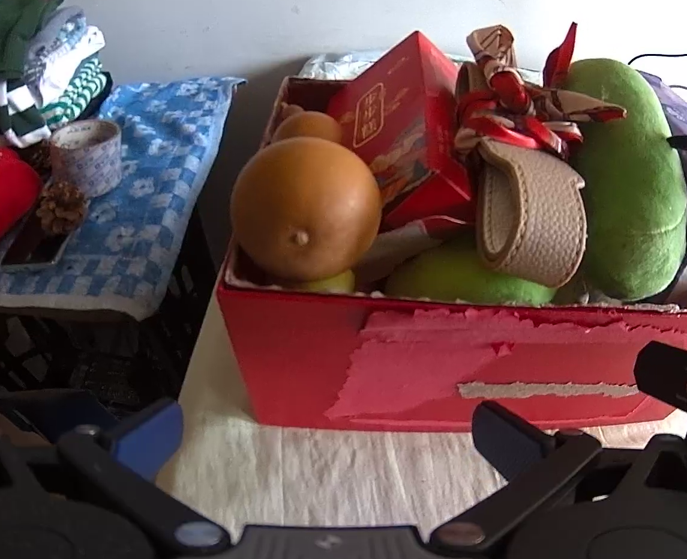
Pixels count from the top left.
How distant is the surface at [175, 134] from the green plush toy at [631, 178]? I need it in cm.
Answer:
approx. 48 cm
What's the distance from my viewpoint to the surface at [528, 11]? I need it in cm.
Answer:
approx. 53 cm
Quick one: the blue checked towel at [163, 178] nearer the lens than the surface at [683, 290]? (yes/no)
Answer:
no
